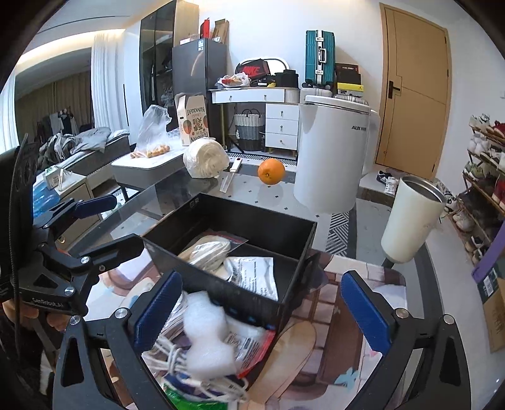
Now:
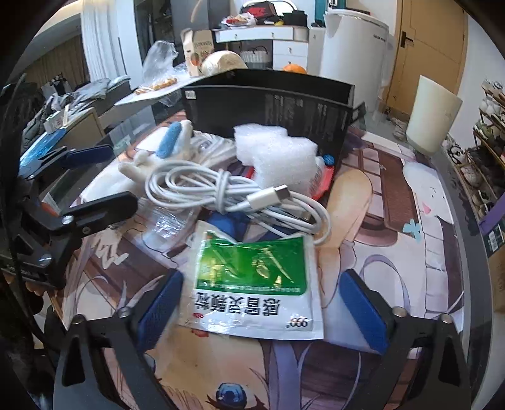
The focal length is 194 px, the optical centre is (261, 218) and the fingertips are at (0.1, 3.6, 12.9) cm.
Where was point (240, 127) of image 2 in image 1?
[191, 299]
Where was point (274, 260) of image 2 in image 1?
out of view
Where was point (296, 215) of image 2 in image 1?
[219, 394]
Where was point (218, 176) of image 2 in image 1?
[170, 353]
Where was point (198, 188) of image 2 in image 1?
[157, 360]
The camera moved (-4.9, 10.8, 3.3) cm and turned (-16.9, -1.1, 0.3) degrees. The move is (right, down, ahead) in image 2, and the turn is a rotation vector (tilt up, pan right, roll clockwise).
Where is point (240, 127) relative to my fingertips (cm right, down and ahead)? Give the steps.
Match in image 1: (191, 299)
Lens distortion: too large to triangulate
Depth ≈ 15.8 cm
Right of the camera ≈ -1.9 cm
Down from the camera ≈ -8.0 cm
From the fingertips = (right, down, depth) - fingertips = (-1.9, -8.0, 15.8) - (0.1, 3.6, 12.9) = (-2.0, -11.6, 2.9) cm
Between the fingers? no
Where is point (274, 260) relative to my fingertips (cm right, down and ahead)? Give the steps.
Match in image 1: out of view, so can't triangulate
Depth ≈ 11.2 cm
Right of the camera = (x - centre x) * depth / focal length = (274 - 261) * 11.2 / 194 = 0.8 cm
Down from the camera = (y - centre y) * depth / focal length = (260 - 218) * 11.2 / 194 = 2.4 cm
From the fingertips = (right, down, depth) - fingertips = (0.8, 2.4, 11.2) - (0.1, 3.6, 12.9) = (0.7, -1.2, -1.7) cm
Between the fingers? maybe
